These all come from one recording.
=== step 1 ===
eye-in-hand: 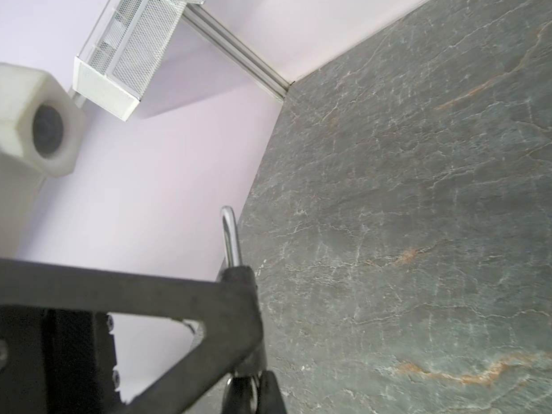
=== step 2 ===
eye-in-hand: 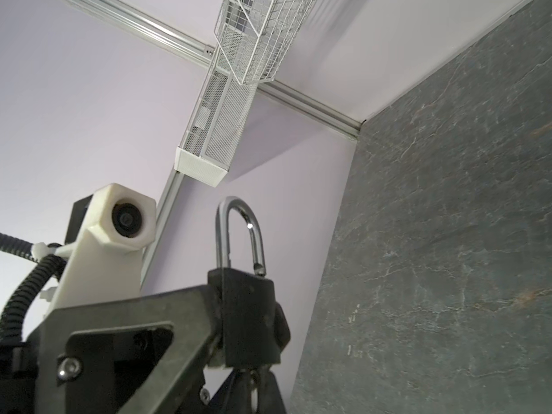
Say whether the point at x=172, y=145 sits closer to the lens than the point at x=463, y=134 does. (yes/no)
no
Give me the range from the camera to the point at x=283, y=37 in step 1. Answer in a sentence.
From the lens, the point at x=283, y=37 in step 1 is about 66.9cm away.
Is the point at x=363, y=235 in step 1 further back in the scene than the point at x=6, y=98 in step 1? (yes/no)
yes
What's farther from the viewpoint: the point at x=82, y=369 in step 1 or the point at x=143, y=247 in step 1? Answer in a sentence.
In terms of distance to the camera, between the point at x=82, y=369 in step 1 and the point at x=143, y=247 in step 1 the larger belongs to the point at x=143, y=247 in step 1.
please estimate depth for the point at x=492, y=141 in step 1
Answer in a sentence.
The distance from the camera to the point at x=492, y=141 in step 1 comes out to 30.2cm.
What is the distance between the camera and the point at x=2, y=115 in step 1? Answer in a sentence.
From the lens, the point at x=2, y=115 in step 1 is about 9.5cm away.
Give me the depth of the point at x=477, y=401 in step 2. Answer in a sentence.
The range from the camera to the point at x=477, y=401 in step 2 is 29.8cm.
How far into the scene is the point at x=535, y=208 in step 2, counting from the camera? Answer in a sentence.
The z-distance from the camera to the point at x=535, y=208 in step 2 is 31.8cm.
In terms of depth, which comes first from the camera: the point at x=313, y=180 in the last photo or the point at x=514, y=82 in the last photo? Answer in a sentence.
Of the point at x=514, y=82 in the last photo and the point at x=313, y=180 in the last photo, the one nearer the lens is the point at x=514, y=82 in the last photo.
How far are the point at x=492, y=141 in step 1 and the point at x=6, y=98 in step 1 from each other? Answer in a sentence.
Measured in 3D, the distance from the point at x=492, y=141 in step 1 to the point at x=6, y=98 in step 1 is 35.9cm.
